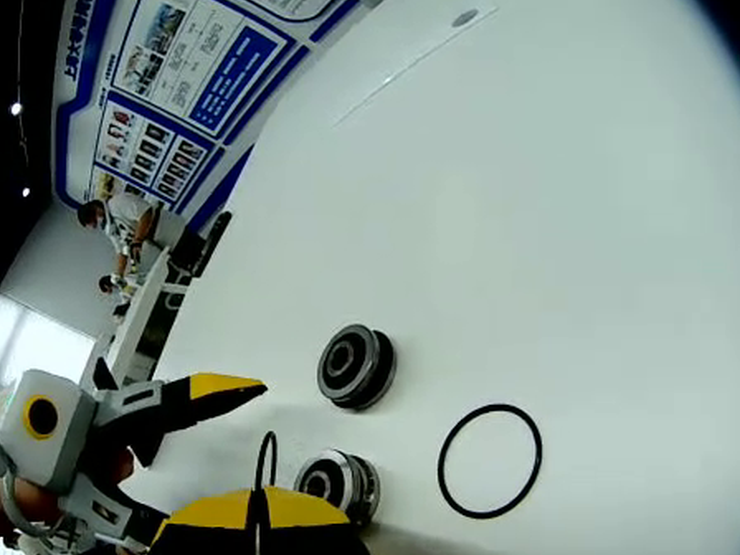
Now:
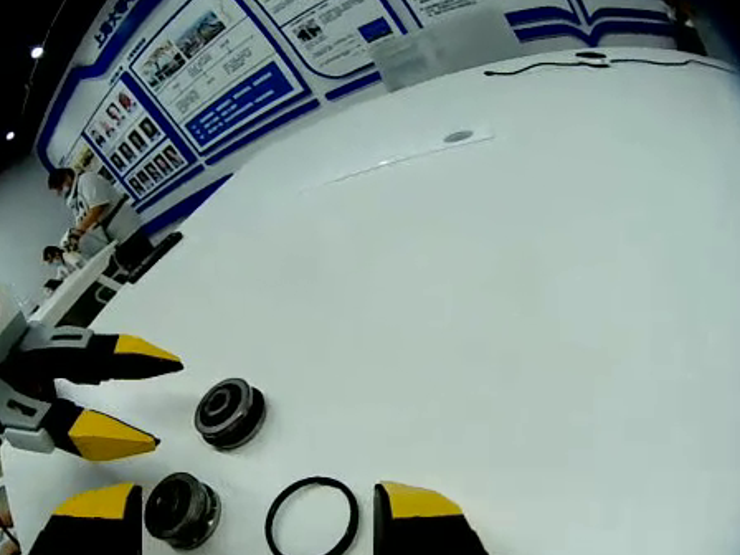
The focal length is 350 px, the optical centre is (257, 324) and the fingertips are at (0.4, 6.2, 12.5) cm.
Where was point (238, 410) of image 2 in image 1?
[366, 360]
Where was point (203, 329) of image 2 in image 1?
[293, 297]
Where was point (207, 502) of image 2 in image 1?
[362, 475]
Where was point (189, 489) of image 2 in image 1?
[337, 467]
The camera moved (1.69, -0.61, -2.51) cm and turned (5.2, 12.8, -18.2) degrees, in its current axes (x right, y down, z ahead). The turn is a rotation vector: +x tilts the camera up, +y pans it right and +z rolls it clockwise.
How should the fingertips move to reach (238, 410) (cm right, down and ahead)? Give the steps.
Match in image 1: (366, 360)
Lens distortion: too large to triangulate
Depth by eye ≈ 19.0 cm
Right of the camera = (x − centre x) × depth / focal length = (238 − 257) × 19.0 / 350 = -1.0 cm
Down from the camera = (y − centre y) × depth / focal length = (410 − 324) × 19.0 / 350 = 4.7 cm
From the fingertips = (right, down, depth) − fingertips = (-1.0, 4.7, 19.0) − (0.4, 6.2, 12.5) = (-1.4, -1.5, 6.5) cm
Would closing now pinch that exact spot? no
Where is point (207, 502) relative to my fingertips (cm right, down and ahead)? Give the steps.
Match in image 1: (362, 475)
Lens distortion: too large to triangulate
Depth by eye ≈ 16.2 cm
Right of the camera ≈ -2.6 cm
Down from the camera ≈ 9.2 cm
From the fingertips = (right, down, depth) − fingertips = (-2.6, 9.2, 16.2) − (0.4, 6.2, 12.5) = (-3.0, 3.0, 3.7) cm
Would closing now pinch that exact spot? no
